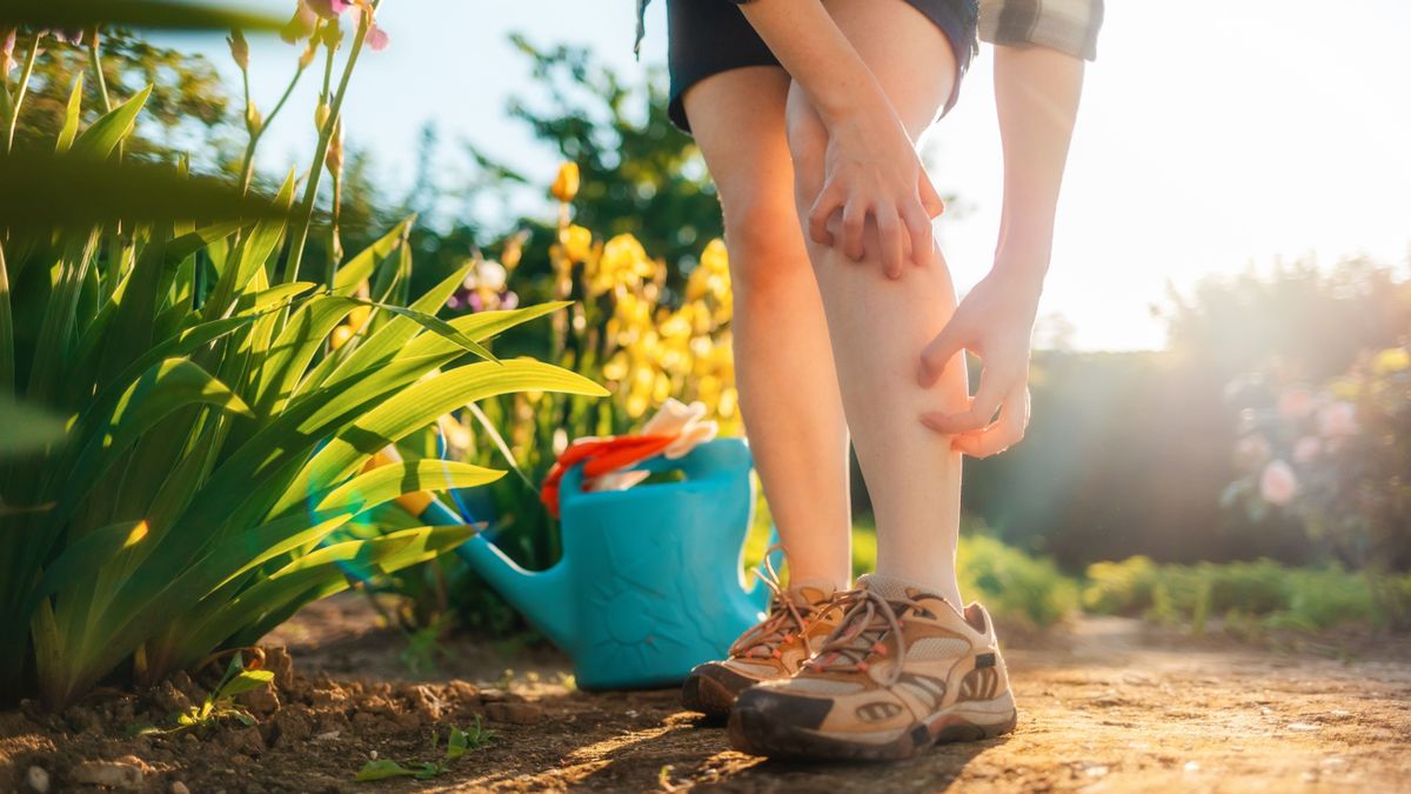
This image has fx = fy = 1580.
Depth check: which is nearer the camera, the blue watering can or the green plant leaf located at column 425, row 413?
Answer:
Looks like the green plant leaf.
Let me know the depth of the hiking shoe located at column 884, row 682.
Answer:
Maybe 1.24 m.
The green plant leaf located at column 425, row 413 less wide than 0.017 m?
Answer:
no
